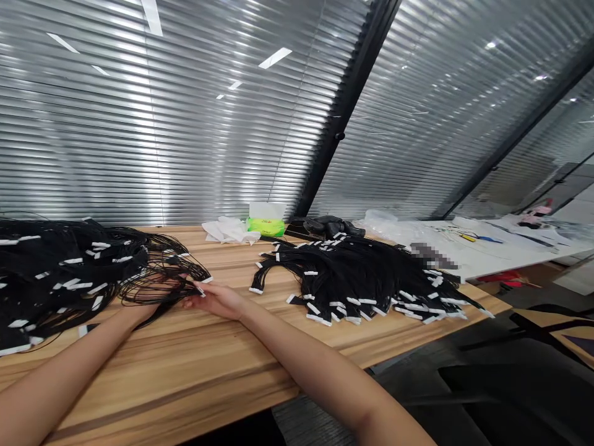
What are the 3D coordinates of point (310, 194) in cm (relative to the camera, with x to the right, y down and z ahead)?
(4.7, -15.1, 80.3)

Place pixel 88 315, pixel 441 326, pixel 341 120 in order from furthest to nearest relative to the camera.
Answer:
pixel 341 120 → pixel 441 326 → pixel 88 315

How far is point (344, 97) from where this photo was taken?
2.013ft

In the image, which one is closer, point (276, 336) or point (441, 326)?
point (276, 336)

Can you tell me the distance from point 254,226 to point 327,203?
68.6 centimetres

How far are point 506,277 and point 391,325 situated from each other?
2070 mm

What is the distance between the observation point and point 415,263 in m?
0.58

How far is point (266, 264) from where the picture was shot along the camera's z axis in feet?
1.71

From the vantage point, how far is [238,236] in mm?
583

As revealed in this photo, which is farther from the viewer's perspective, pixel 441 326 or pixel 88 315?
pixel 441 326

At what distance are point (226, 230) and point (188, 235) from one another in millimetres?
128

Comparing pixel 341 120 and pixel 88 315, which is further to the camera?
pixel 341 120

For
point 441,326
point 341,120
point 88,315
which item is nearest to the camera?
point 88,315

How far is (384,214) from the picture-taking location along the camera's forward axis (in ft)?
3.35

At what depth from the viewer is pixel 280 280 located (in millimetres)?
479

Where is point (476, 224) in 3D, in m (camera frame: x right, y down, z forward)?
(1.066, 0.009, 1.437)

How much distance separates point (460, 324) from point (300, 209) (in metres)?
0.61

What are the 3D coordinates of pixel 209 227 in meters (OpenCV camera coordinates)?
(-0.279, 0.018, 0.576)

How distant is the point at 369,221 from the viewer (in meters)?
0.99

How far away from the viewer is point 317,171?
75.0 centimetres

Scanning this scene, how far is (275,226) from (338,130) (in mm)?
464

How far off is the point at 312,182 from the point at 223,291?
0.60 m

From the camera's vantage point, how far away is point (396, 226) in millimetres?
982
